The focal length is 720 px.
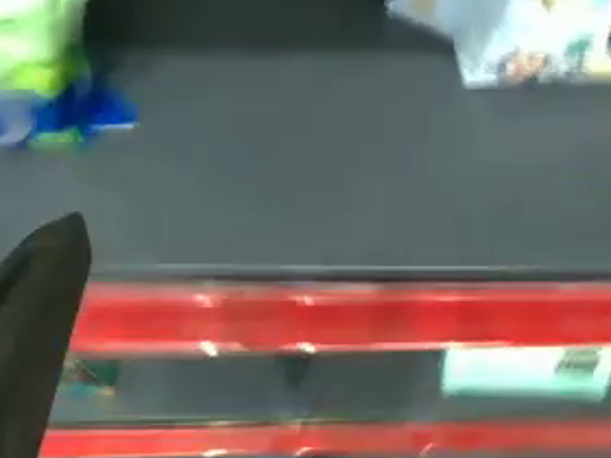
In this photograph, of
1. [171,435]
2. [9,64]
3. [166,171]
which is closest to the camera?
[9,64]

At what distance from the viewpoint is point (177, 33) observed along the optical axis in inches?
15.36

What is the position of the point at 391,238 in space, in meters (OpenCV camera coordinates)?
(0.041, 0.005, 0.339)

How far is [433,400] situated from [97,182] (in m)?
0.493

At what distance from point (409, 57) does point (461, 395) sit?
0.430 m

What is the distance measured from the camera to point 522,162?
36.1 cm

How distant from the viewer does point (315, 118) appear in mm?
368

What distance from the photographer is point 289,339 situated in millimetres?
359

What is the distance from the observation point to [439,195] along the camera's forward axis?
13.80 inches

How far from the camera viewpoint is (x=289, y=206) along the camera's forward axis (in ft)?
1.132

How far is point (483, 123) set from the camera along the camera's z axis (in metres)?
0.371

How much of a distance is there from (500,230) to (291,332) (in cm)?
11.5

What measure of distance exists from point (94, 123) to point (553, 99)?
0.778 feet

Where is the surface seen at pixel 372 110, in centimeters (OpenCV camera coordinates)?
(3.5, -6.1, 37.2)

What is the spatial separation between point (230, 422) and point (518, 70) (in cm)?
49.1

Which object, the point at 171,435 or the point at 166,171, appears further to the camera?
the point at 171,435

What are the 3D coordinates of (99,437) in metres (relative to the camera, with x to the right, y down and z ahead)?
(-0.210, 0.213, 0.717)

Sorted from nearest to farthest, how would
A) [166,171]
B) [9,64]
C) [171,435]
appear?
1. [9,64]
2. [166,171]
3. [171,435]

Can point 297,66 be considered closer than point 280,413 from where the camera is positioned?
Yes

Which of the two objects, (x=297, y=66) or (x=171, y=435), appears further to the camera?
(x=171, y=435)

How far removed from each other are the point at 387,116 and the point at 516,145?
0.221 feet

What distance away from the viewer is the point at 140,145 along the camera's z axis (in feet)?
1.173

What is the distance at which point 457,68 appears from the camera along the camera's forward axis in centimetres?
38.6
